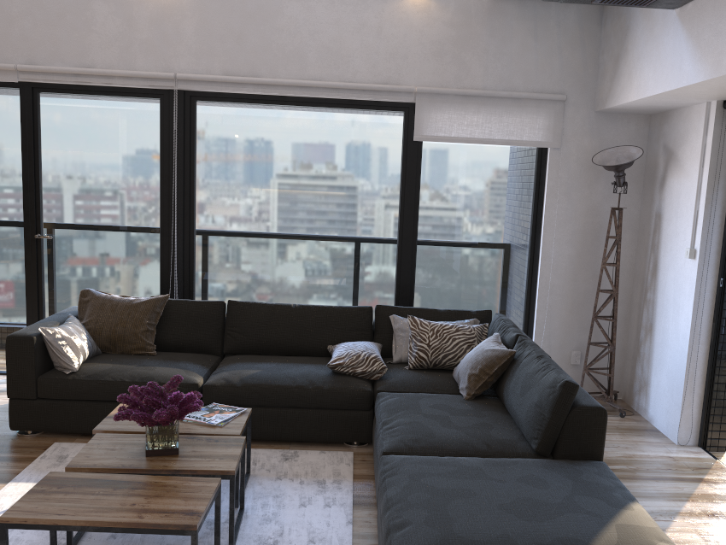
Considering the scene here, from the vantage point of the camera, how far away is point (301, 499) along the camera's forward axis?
3.55m

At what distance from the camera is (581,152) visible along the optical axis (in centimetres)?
530

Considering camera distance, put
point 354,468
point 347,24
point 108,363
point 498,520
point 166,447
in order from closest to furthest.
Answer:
point 498,520 < point 166,447 < point 354,468 < point 108,363 < point 347,24

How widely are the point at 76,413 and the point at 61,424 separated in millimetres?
109

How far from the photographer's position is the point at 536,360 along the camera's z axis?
3735 millimetres

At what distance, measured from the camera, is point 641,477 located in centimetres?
398

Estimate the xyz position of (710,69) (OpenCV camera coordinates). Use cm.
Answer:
(162, -95, 353)

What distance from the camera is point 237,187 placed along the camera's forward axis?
17.7 feet

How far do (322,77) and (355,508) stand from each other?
2994 mm

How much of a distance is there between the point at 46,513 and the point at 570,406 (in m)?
2.10

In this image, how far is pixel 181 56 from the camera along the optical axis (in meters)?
5.20

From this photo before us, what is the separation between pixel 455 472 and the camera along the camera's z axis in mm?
2987

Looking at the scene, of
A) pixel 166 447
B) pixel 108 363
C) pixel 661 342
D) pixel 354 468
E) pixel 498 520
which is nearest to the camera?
pixel 498 520

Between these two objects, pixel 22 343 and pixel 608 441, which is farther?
pixel 608 441

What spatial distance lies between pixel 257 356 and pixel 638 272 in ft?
8.94

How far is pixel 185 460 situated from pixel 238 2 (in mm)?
3317

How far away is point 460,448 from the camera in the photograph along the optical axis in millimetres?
3319

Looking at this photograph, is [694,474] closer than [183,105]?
Yes

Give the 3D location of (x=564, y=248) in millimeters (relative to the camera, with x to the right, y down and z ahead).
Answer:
(1437, -173, 5379)

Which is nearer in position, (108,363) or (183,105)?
(108,363)

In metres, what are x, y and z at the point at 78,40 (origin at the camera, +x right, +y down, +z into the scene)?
(-1.89, -1.54, 5.18)

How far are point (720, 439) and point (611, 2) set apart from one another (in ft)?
8.68

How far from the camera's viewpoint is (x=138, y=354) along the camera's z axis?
4.73 m
